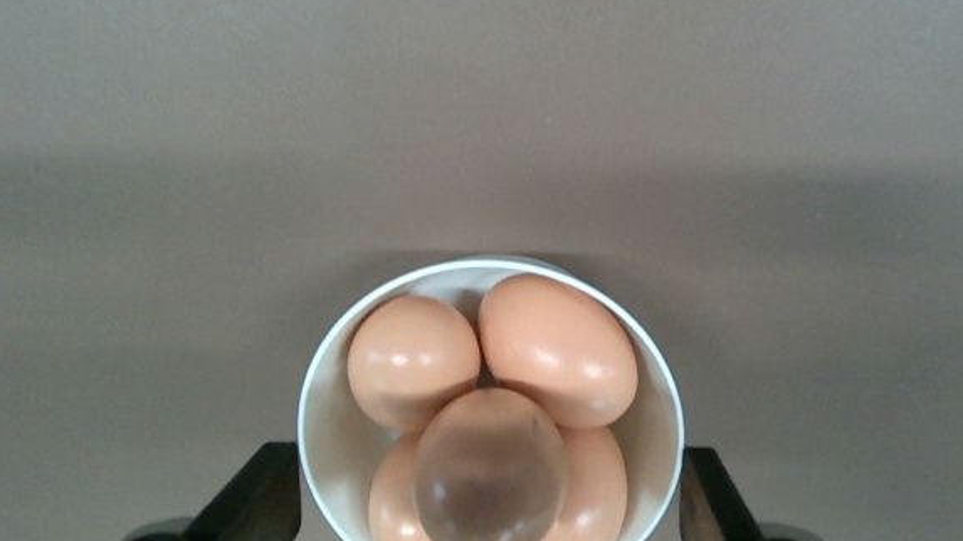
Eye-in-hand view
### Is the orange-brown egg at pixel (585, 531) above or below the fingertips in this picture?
In the picture, the orange-brown egg at pixel (585, 531) is below the fingertips.

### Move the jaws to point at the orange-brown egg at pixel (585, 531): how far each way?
2.5 cm to the right and 3.7 cm down should do it.

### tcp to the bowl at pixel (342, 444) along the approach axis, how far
4.4 cm or so.

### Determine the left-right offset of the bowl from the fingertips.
Around 5.2 cm to the left.

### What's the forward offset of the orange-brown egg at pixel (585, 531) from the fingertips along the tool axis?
2.9 cm ahead.

